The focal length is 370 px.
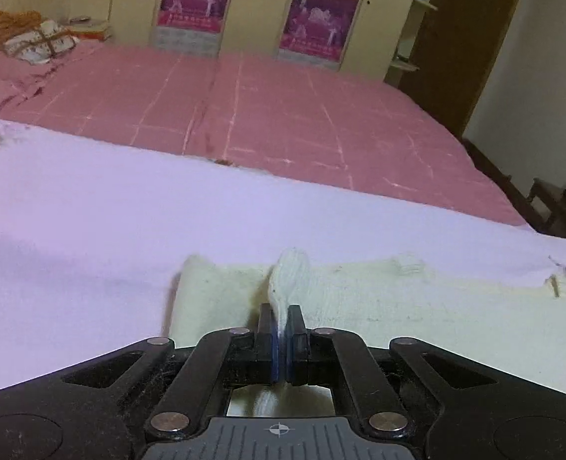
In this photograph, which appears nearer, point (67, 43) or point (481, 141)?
point (67, 43)

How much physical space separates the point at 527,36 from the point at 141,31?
319.2 centimetres

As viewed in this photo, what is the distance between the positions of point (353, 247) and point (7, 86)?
116.5 centimetres

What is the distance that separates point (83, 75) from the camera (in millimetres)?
1084

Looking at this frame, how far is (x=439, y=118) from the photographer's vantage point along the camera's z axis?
3.121m

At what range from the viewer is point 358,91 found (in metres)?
1.547

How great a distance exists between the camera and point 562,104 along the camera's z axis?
2.200 m

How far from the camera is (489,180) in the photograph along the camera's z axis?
46.42 inches

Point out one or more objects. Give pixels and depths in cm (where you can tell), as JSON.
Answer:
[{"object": "lilac floral sheet", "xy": [56, 229]}, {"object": "small cream knitted garment", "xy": [454, 319], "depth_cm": 16.3}, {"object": "pink checked bed", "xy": [255, 115], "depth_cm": 99.6}]

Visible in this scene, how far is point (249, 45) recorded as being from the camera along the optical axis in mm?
2076

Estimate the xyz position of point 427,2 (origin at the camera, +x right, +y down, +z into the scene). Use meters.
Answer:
(1.104, -1.730, 2.285)

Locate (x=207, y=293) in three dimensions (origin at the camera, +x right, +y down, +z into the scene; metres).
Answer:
(-0.028, 0.024, 0.136)

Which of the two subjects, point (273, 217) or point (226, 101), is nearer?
point (273, 217)

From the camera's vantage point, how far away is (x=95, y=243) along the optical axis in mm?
145

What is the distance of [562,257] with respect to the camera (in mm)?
272

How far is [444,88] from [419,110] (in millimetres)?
1654

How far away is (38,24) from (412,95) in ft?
9.289

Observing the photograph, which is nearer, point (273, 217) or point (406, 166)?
point (273, 217)
